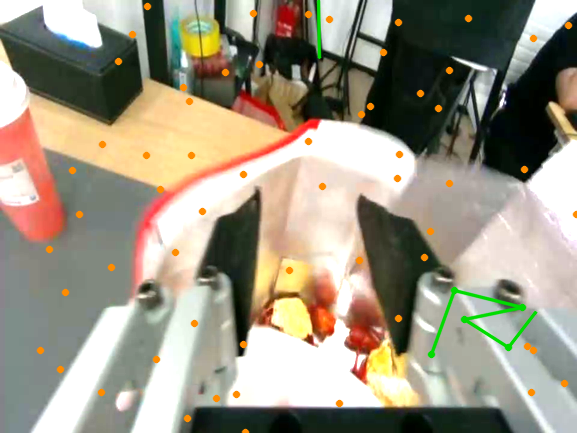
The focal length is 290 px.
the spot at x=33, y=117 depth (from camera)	57 centimeters
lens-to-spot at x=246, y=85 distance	138 centimeters
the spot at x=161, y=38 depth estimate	81 centimeters
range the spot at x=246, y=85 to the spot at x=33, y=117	92 centimeters
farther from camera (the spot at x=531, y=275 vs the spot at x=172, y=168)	the spot at x=172, y=168
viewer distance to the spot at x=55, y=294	41 centimeters
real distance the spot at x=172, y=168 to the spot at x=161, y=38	39 centimeters
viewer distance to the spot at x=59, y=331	39 centimeters
